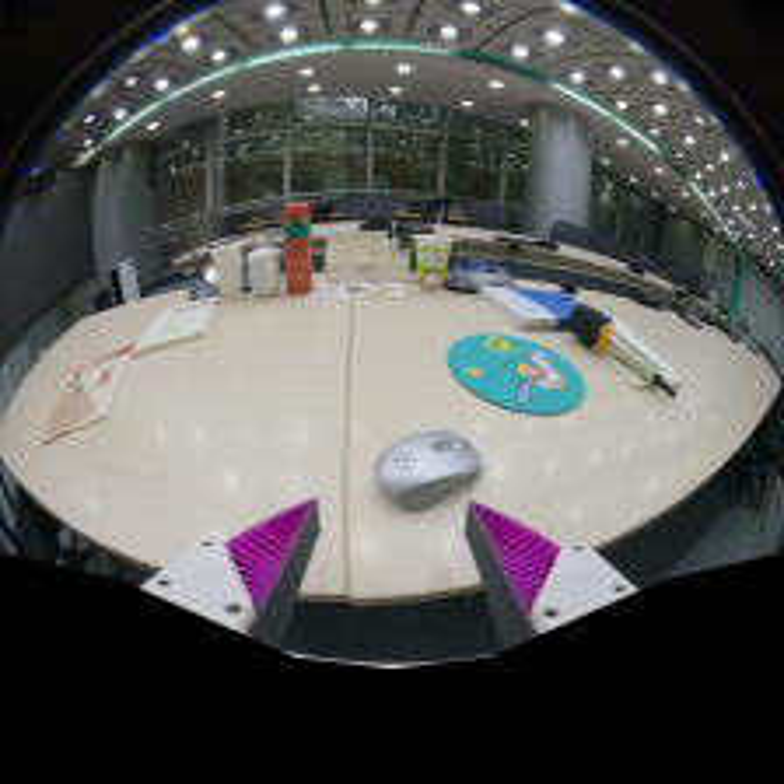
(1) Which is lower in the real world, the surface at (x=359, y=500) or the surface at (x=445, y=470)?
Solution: The surface at (x=359, y=500)
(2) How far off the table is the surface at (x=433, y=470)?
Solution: 30 millimetres
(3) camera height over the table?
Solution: 224 millimetres
